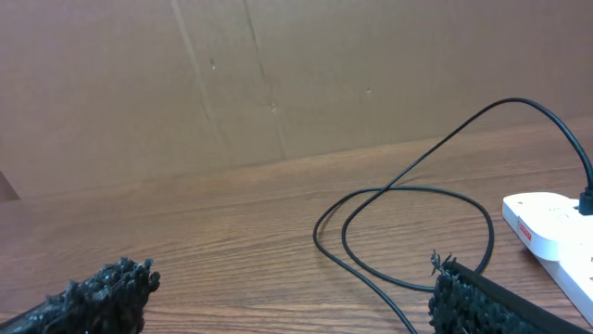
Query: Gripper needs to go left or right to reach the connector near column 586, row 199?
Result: Right.
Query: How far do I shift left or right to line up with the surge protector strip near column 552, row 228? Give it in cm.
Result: Right by 22.0 cm.
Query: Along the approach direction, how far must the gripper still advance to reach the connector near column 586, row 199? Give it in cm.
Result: 14.4 cm.
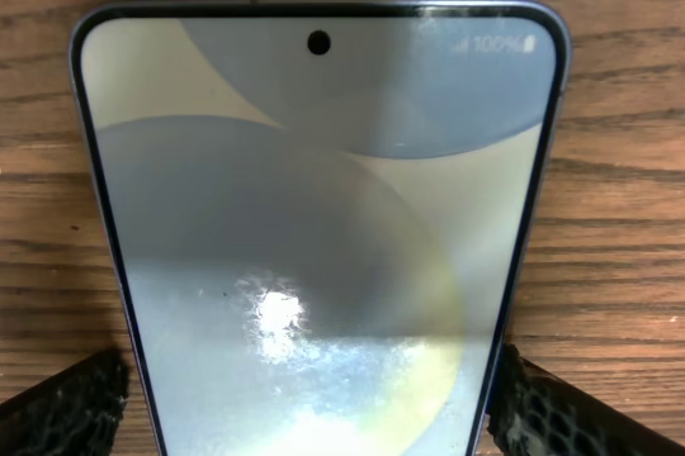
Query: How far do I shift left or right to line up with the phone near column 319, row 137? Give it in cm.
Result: Right by 0.2 cm.
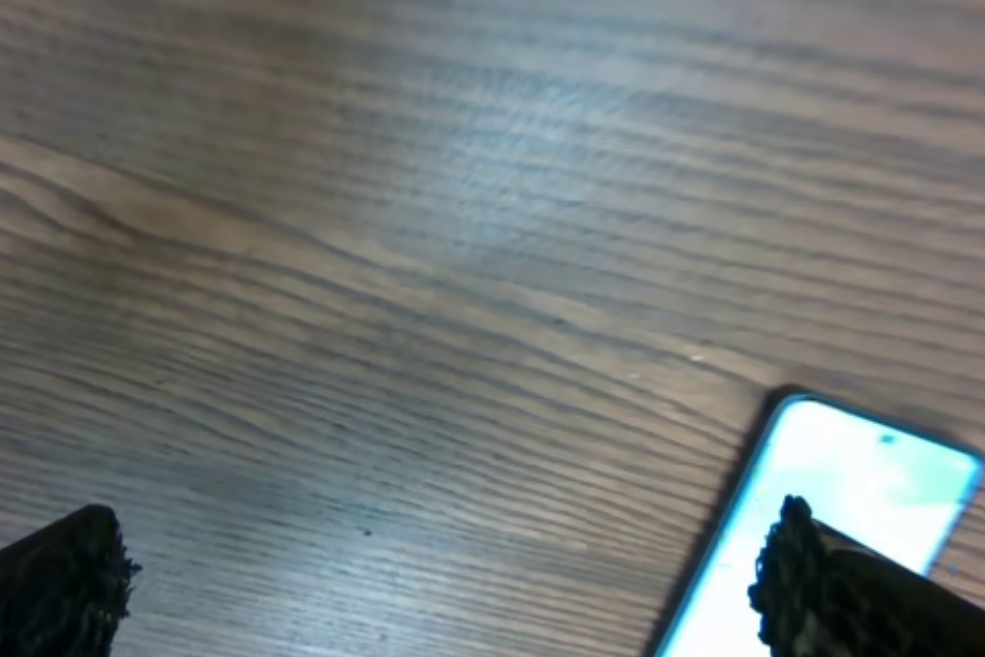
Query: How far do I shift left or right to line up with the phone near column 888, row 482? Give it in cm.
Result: Right by 13.5 cm.
